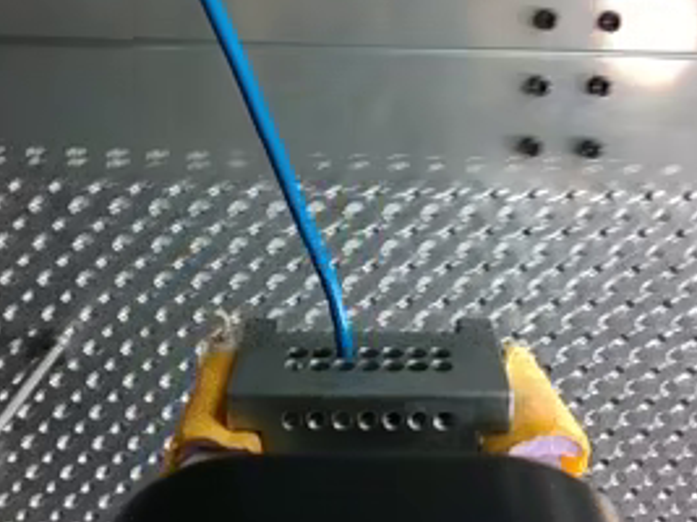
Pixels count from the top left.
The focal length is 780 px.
Guess how far the surface at (309, 123) is from the lens.
[A] 7.2 in [B] 15.3 in [C] 32.6 in
B
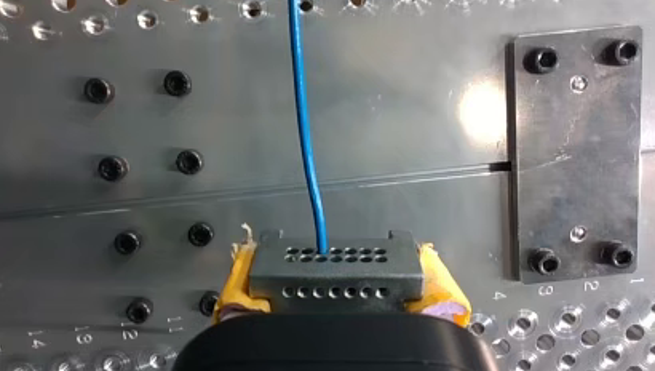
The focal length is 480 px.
Guess how far the connector at (336, 269) is from the lens.
[A] 3.1 in [B] 4.4 in [C] 6.3 in
B
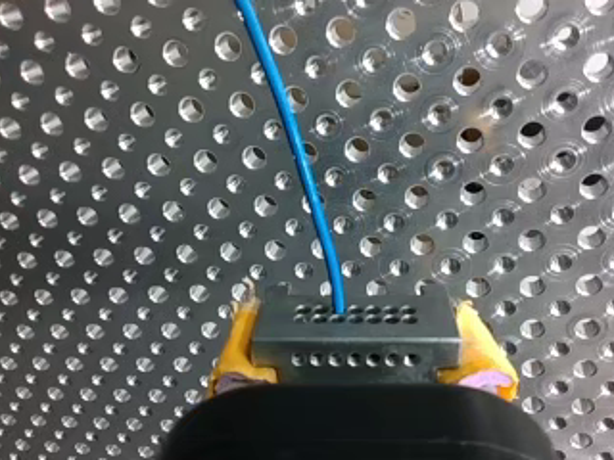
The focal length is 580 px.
Guess how far the grey connector at (359, 351) is from the lens.
[A] 4.4 in [B] 2.3 in
A
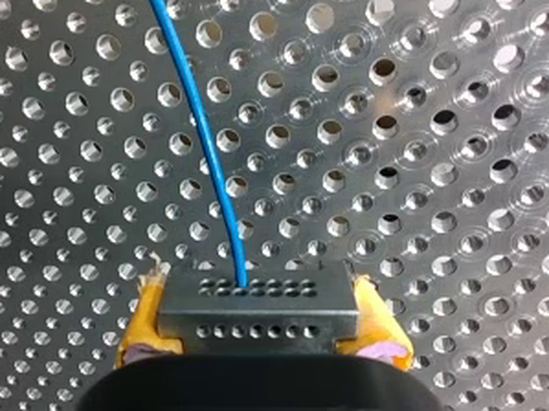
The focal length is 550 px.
Guess how far the surface at (65, 408) is from the lens.
[A] 6.0 in [B] 24.4 in [C] 12.1 in
C
